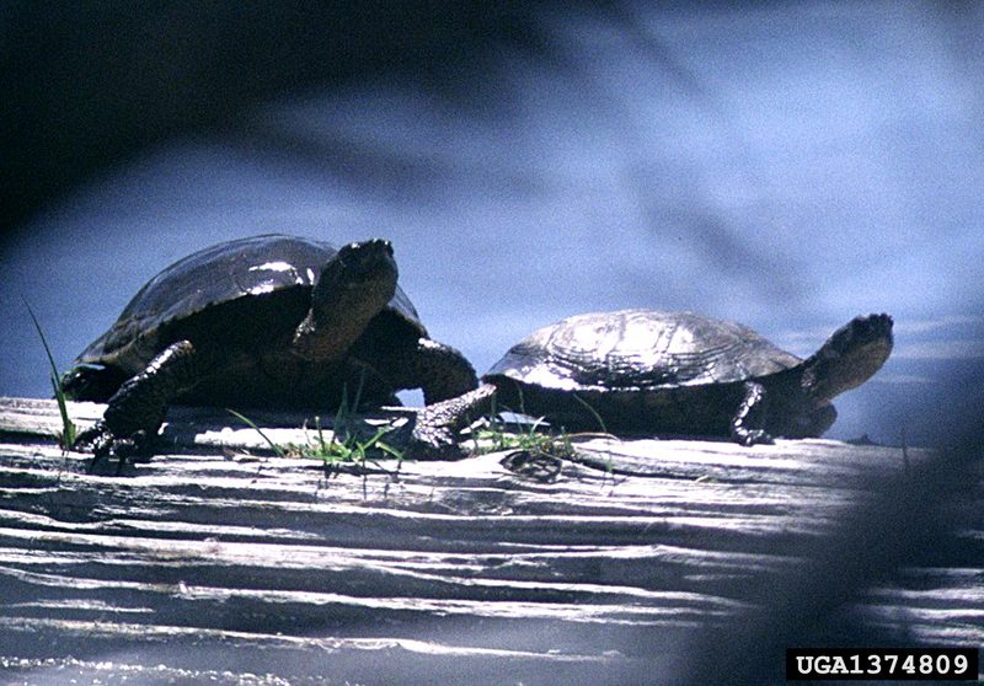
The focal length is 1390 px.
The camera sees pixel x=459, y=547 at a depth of 458 millimetres.
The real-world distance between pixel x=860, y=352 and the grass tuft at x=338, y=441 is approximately 254 millimetres.
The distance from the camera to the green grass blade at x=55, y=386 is 583 millimetres.
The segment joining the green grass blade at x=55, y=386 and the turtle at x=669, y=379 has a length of 275 millimetres.
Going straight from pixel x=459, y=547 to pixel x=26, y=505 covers 165 millimetres.
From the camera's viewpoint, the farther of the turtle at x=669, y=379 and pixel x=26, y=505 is the turtle at x=669, y=379.
